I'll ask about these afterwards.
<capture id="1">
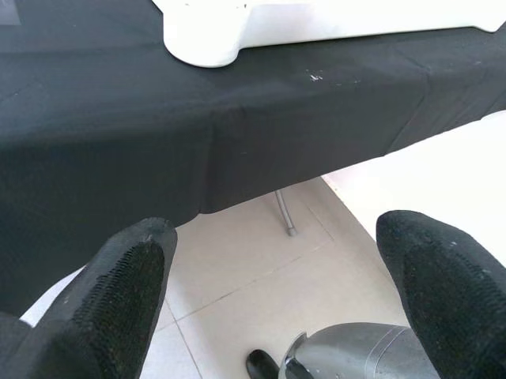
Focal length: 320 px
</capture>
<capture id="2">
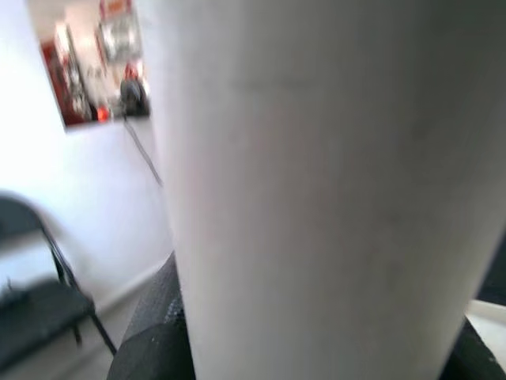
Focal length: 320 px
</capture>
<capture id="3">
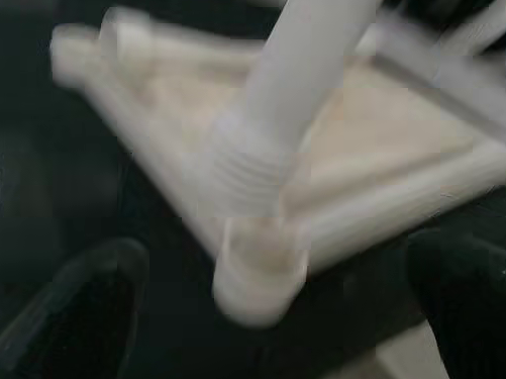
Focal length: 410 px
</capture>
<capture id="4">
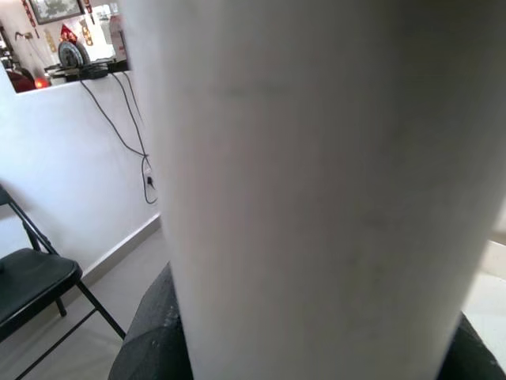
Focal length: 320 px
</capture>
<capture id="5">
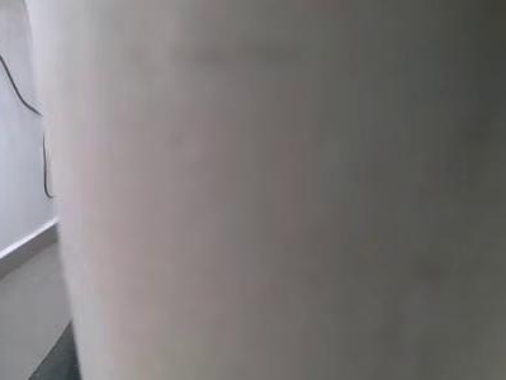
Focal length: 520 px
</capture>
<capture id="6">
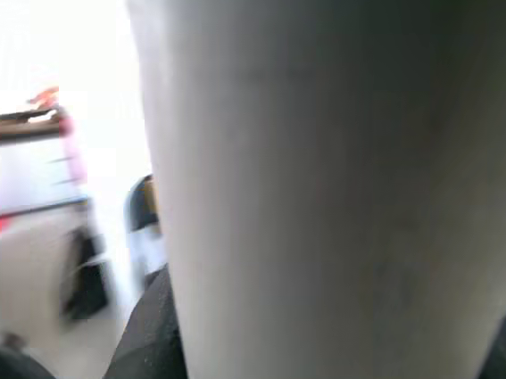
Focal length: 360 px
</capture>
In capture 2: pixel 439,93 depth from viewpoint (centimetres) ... 5
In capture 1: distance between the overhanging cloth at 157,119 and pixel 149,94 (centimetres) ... 2
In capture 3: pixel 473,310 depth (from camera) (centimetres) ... 7
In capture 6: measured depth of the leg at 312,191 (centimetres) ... 5
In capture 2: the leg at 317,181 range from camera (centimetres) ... 5
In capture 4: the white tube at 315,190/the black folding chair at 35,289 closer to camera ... white tube
